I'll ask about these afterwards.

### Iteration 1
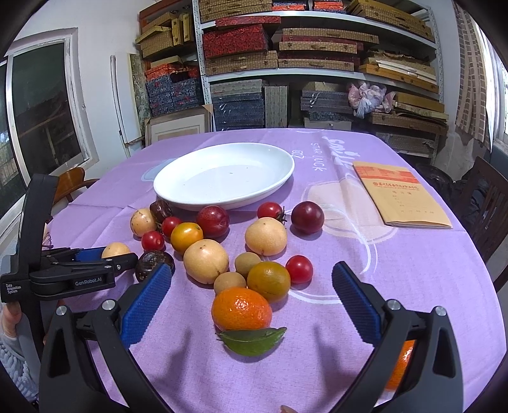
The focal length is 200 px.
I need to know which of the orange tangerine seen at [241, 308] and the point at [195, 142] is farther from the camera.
The point at [195, 142].

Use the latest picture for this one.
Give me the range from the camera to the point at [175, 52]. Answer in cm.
124.0 cm.


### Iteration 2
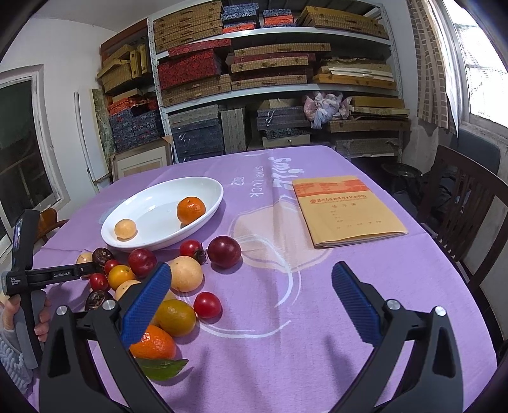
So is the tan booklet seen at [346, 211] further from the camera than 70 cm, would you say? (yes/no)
No.


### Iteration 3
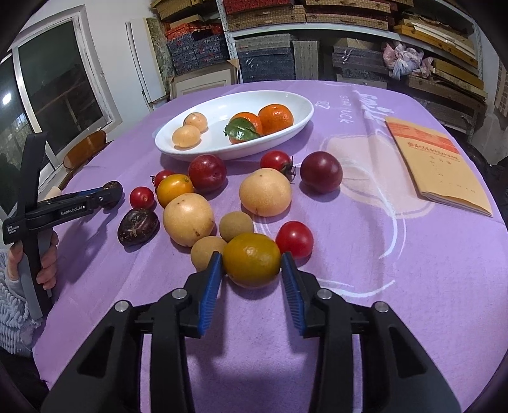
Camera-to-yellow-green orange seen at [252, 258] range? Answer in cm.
10.9 cm.

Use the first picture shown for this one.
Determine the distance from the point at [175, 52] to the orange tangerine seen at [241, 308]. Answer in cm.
197.4 cm.

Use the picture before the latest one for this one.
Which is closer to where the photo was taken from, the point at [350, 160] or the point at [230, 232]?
The point at [230, 232].


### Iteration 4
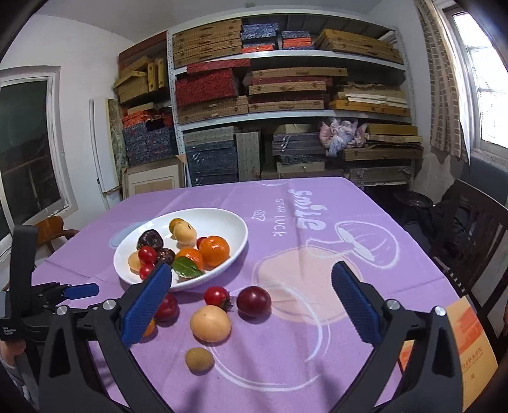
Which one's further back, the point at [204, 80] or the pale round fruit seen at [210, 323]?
The point at [204, 80].

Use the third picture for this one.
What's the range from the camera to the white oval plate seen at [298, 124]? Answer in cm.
21.0 cm.


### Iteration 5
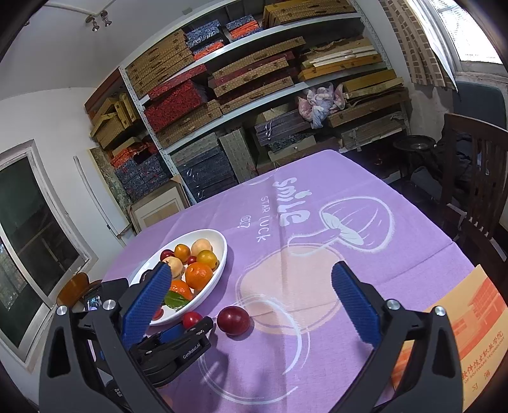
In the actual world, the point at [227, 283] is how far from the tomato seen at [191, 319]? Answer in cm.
9.6 cm.

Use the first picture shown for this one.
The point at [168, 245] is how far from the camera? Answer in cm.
23.3 cm.

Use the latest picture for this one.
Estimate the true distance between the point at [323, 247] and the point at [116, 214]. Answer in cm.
174.7 cm.

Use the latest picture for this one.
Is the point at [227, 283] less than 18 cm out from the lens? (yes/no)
No.

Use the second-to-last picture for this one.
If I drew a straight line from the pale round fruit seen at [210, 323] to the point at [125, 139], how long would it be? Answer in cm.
183.8 cm.

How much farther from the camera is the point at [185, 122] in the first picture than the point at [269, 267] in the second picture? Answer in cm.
110.7 cm.

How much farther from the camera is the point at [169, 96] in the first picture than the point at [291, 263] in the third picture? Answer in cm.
125.9 cm.

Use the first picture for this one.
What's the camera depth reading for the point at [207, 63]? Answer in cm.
110.2 cm.

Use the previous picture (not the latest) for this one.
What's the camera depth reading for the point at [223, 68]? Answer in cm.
102.4 cm.

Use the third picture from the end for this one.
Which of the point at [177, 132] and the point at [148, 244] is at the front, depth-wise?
The point at [148, 244].

